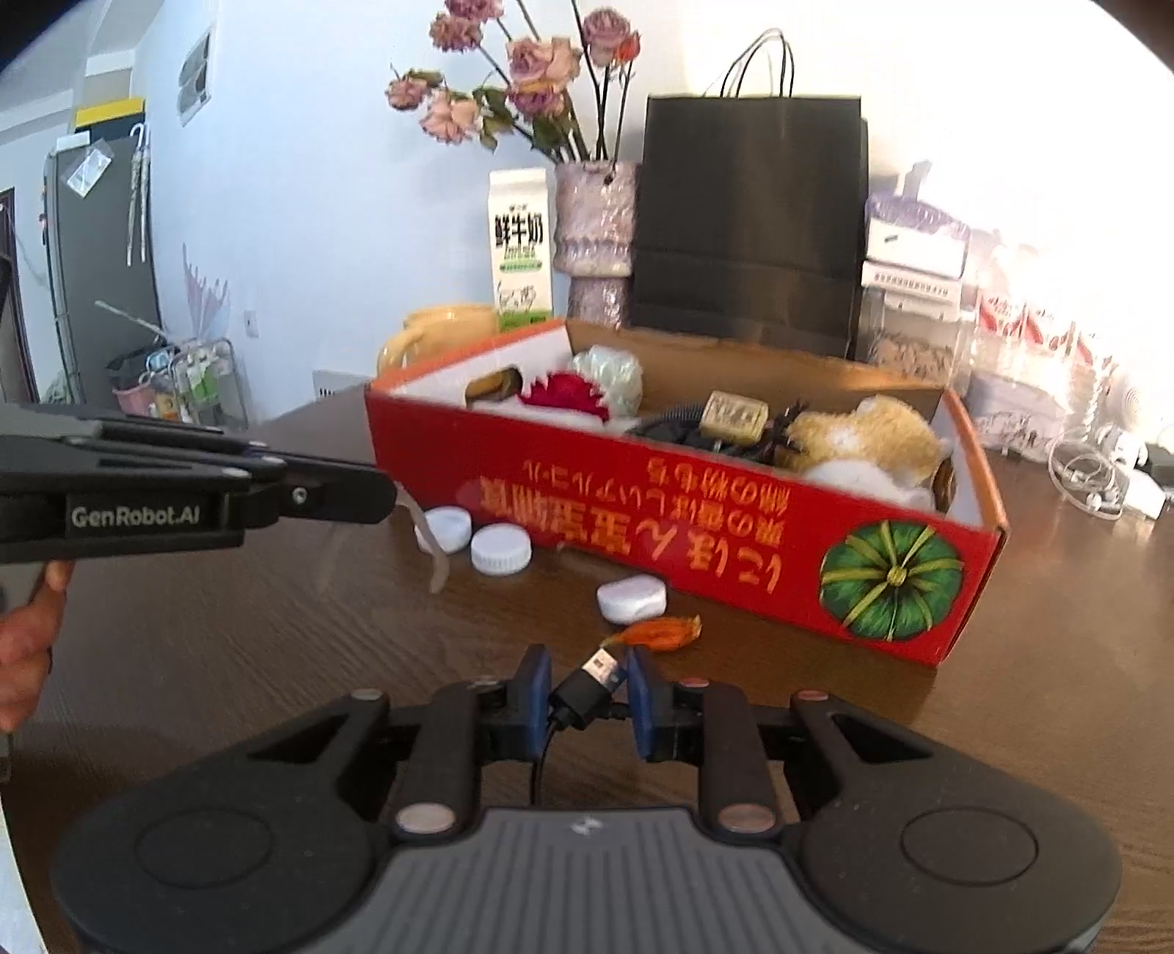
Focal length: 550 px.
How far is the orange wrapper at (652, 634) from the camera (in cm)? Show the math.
True size ~ 3.6 cm
Edge pixels: (612, 635), (700, 634)
Size in pixels = sqrt((700 - 612)**2 + (635 - 634)**2) = 88 px
Depth = focal length * true size / size in pixels = 550 * 3.6 / 88 = 22.5 cm
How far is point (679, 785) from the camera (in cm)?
16.3
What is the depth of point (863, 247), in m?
0.426
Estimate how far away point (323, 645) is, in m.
0.216
